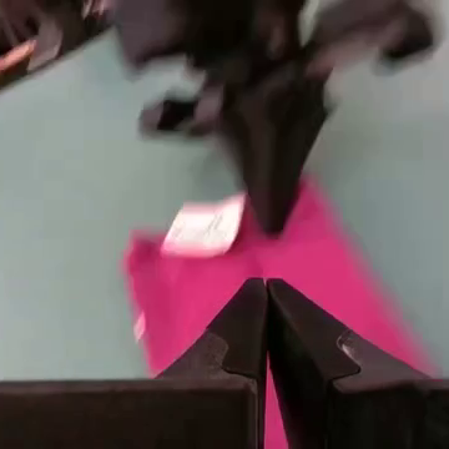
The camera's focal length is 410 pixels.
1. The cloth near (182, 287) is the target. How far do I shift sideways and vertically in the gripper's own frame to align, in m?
0.038 m left, 0.063 m down
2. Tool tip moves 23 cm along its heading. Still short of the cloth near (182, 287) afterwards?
no
